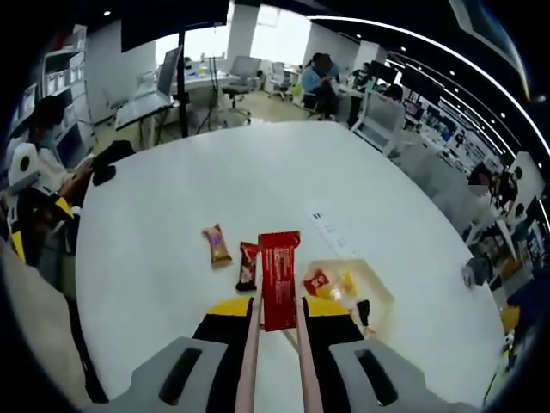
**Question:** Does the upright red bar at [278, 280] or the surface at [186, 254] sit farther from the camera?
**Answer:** surface at [186, 254]

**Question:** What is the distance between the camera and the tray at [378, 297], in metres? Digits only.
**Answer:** 0.288

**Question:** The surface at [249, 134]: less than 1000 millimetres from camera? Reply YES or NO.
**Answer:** YES

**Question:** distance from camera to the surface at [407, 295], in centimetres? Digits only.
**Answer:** 30.6

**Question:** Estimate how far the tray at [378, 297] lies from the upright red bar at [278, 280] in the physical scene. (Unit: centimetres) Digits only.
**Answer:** 27.1

